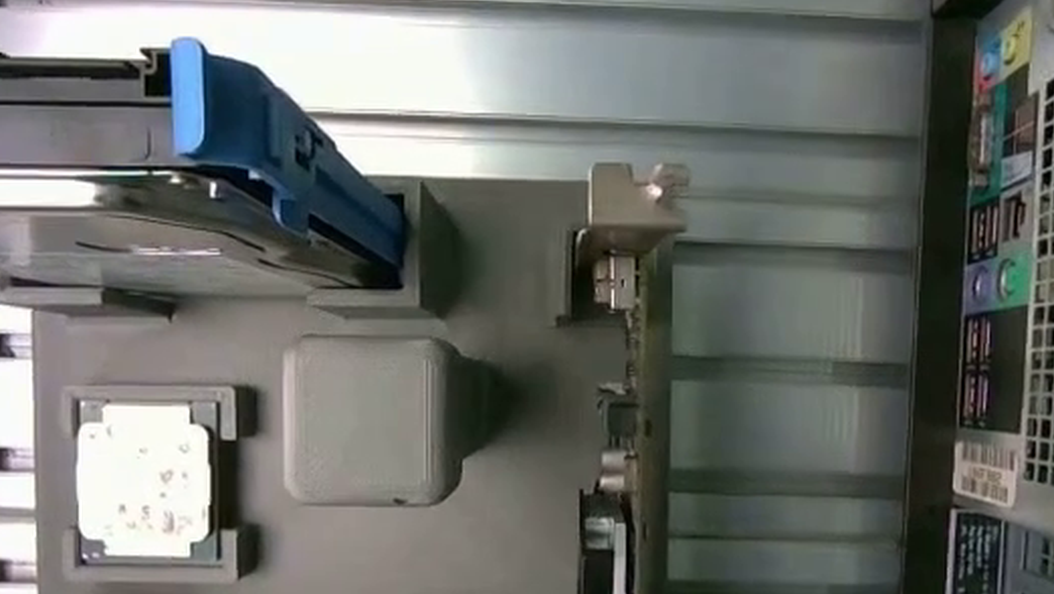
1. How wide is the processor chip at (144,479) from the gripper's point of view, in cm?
4.4
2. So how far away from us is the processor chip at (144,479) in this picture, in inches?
10.1
